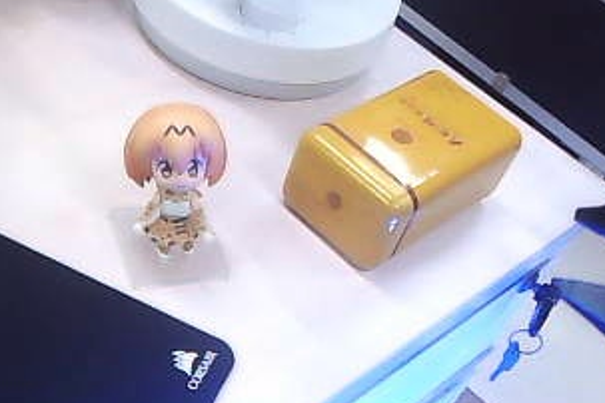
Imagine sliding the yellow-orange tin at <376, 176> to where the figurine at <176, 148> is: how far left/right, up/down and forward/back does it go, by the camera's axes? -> left by 116 millimetres, up by 5 millimetres, back by 63 millimetres
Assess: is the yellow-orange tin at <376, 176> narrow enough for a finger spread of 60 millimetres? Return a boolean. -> false
